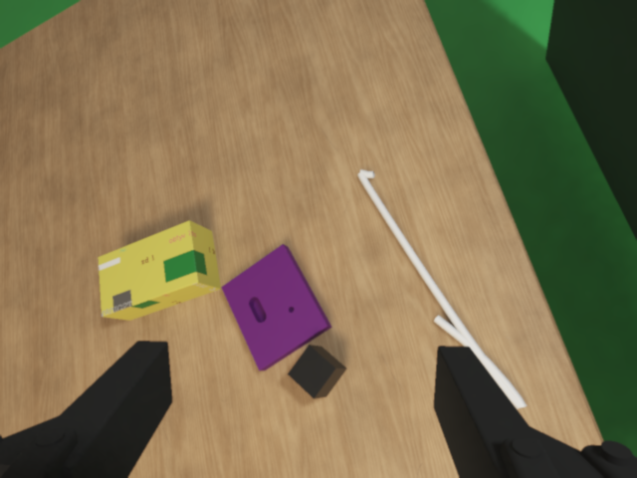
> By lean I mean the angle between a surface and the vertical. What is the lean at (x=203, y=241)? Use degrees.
0
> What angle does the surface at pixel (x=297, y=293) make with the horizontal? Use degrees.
0
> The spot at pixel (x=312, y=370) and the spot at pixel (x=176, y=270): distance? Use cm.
16.6
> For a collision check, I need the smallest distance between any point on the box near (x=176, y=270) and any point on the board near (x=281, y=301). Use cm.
0.7
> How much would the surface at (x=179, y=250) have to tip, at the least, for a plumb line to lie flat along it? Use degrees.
90
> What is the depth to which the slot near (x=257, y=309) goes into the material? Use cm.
0.9
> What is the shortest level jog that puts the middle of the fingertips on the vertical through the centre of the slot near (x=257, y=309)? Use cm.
16.6
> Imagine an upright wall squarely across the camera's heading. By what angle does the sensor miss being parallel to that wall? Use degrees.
64
